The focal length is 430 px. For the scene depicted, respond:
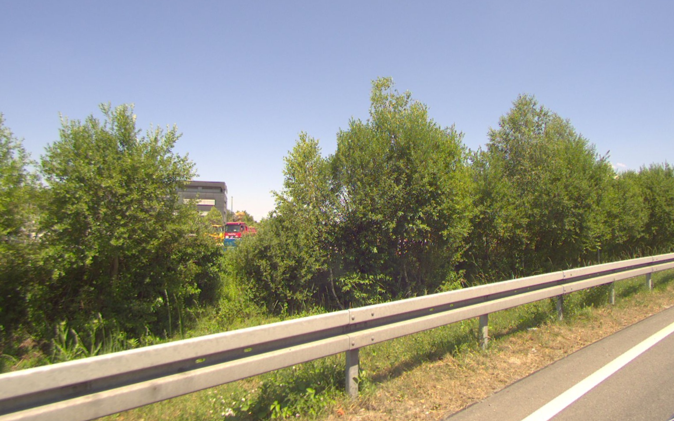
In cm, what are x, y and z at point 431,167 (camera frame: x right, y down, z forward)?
(387, -169, 1788)

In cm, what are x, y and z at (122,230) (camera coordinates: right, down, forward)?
(-620, 55, 1241)

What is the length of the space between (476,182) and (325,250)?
34.3 feet

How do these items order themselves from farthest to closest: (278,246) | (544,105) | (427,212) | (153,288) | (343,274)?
(544,105) → (427,212) → (343,274) → (278,246) → (153,288)

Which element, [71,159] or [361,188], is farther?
[361,188]

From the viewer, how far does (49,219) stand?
409 inches

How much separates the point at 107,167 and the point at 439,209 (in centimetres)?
1200

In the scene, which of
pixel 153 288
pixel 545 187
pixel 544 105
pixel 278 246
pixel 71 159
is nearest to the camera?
pixel 71 159

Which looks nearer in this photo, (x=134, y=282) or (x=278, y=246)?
(x=134, y=282)

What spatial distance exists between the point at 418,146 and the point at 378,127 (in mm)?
1883

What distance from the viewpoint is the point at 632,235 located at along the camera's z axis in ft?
110

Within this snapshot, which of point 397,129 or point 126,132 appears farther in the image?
point 397,129

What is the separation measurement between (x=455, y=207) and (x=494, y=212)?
513cm

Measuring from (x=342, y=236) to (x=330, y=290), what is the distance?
2817 mm

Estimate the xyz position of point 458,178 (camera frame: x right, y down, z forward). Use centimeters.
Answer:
(495, -126, 1783)

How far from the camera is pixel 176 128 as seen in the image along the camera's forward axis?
11.9 meters

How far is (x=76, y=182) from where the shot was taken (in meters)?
11.1

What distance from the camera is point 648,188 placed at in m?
33.3

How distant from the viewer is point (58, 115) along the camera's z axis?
11.1 m

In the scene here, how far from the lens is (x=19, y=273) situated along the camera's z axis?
12.1 meters

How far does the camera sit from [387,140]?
1763 cm

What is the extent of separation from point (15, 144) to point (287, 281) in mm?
9419

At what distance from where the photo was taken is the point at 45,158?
36.8 feet
